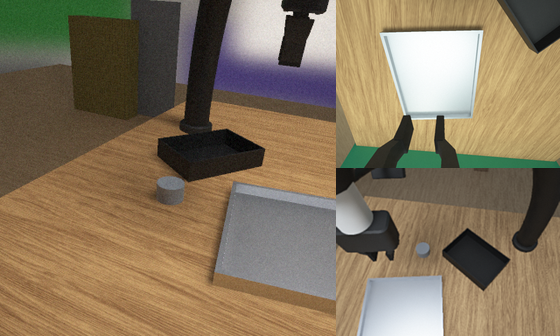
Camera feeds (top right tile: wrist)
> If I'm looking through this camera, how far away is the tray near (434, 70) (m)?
Approximately 0.39 meters.
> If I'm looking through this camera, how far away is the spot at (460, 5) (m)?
Approximately 0.30 meters.
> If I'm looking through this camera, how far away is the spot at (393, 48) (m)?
Approximately 0.35 meters.
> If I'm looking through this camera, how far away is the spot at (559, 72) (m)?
Approximately 0.40 meters.
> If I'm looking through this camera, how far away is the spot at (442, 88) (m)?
Approximately 0.42 meters.
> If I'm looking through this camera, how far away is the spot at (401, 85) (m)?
Approximately 0.41 meters.
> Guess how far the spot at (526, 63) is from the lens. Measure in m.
Approximately 0.38 meters.
